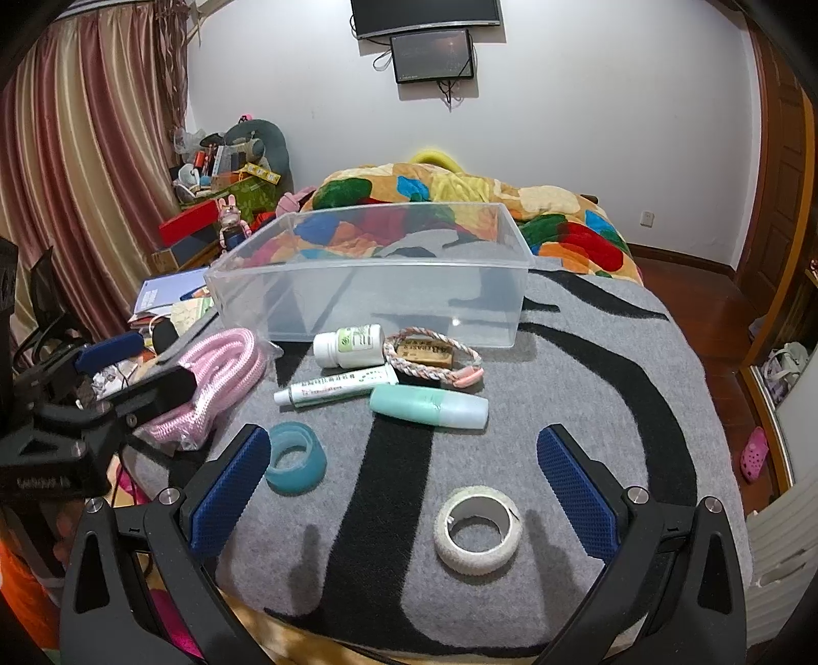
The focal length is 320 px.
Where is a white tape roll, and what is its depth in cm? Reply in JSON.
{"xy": [478, 527], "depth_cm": 13.0}
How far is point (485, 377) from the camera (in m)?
0.211
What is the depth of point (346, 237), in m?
0.351
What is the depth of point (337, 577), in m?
0.115
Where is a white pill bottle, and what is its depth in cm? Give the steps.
Position in the image: (348, 346)
Edge pixels: (346, 327), (352, 368)
Size in pixels = √((352 - 346)² + (368 - 327)²) = 41 px
Physical size ≈ 2.9 cm
Depth = focal length · physical size / size in pixels = 320 · 2.9 / 41 = 22.6 cm
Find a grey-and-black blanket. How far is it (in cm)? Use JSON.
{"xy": [588, 369], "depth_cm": 20.2}
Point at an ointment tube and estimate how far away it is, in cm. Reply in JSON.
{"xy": [333, 392], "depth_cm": 20.1}
